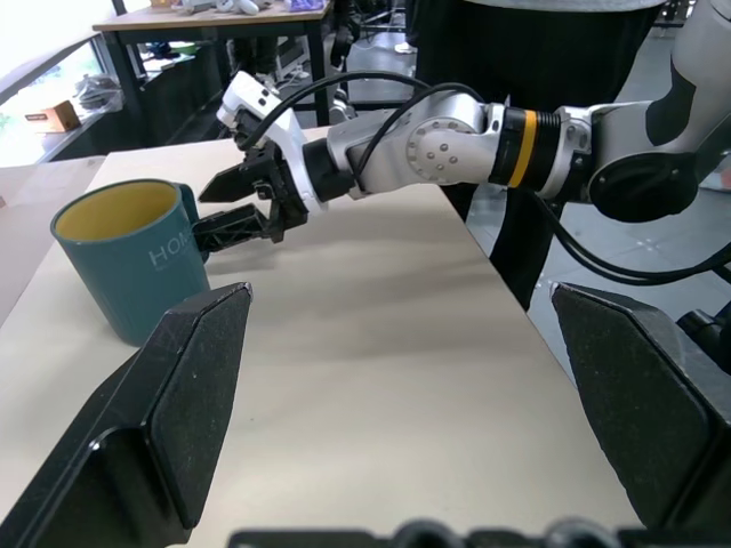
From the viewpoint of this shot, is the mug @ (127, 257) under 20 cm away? no
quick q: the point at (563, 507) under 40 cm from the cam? yes
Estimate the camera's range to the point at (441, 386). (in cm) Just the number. 27.8
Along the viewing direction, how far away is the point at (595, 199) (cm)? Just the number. 31.6
